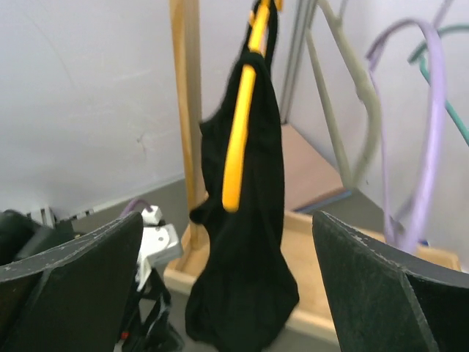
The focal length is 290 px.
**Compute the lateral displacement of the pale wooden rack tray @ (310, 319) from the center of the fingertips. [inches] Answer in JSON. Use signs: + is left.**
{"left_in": -5.4}

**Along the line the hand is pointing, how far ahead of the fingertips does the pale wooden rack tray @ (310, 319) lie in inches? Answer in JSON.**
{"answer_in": 2.0}

